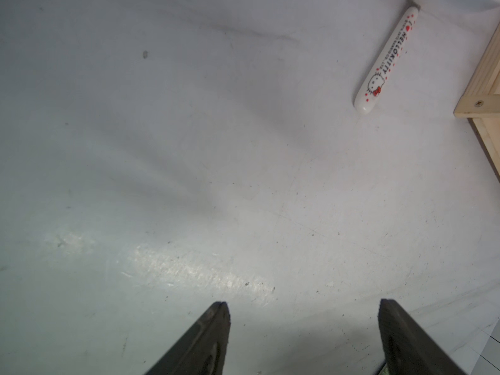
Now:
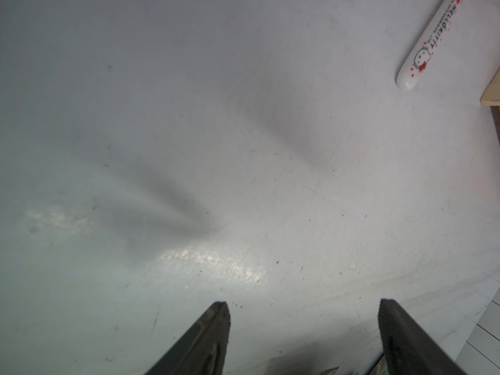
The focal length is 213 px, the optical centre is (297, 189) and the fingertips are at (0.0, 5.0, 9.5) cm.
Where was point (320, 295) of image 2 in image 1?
[297, 314]
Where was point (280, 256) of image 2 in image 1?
[249, 279]
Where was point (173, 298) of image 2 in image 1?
[140, 323]
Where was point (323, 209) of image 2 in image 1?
[290, 230]
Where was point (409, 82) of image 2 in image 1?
[365, 106]
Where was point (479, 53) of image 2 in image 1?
[444, 69]
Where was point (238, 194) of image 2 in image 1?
[199, 223]
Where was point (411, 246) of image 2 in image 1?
[396, 260]
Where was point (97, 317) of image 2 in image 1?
[66, 344]
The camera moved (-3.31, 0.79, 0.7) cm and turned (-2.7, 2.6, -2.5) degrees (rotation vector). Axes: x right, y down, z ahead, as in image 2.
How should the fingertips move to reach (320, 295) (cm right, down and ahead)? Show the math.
Match in image 1: (297, 314)
Lens distortion: small
With the camera's turn undone = (297, 314) rotated by (2.7, -2.6, 2.5) degrees = (282, 301)
Disparity in x = 282 − 320 = -38 px
Pixels from centre = 282 − 297 = -15 px
Depth = (focal length × move right − pixels from centre × move ahead) ÷ disparity = (213 × (-3.31) − (-15) × 0.7) ÷ (-38) = (-705.03 − (-10.5)) ÷ (-38) = -694.53 ÷ (-38) = 18.3 cm
Right of the camera ≈ 1.9 cm
Down from the camera ≈ 8.6 cm
From the fingertips = (right, down, depth) − fingertips = (1.9, 8.6, 18.3) − (0.0, 5.0, 9.5) = (1.9, 3.6, 8.8) cm
Would closing now pinch that exact spot? no
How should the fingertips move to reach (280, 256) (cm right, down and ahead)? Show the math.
Match in image 1: (249, 279)
Lens distortion: small
With the camera's turn undone = (249, 279) rotated by (2.7, -2.6, 2.5) degrees = (236, 266)
Disparity in x = 236 − 280 = -44 px
Pixels from centre = 236 − 297 = -61 px
Depth = (focal length × move right − pixels from centre × move ahead) ÷ disparity = (213 × (-3.31) − (-61) × 0.7) ÷ (-44) = (-705.03 − (-42.7)) ÷ (-44) = -662.33 ÷ (-44) = 15.1 cm
Right of the camera ≈ -1.2 cm
Down from the camera ≈ 4.5 cm
From the fingertips = (right, down, depth) − fingertips = (-1.2, 4.5, 15.1) − (0.0, 5.0, 9.5) = (-1.2, -0.5, 5.6) cm
Would closing now pinch that exact spot? no
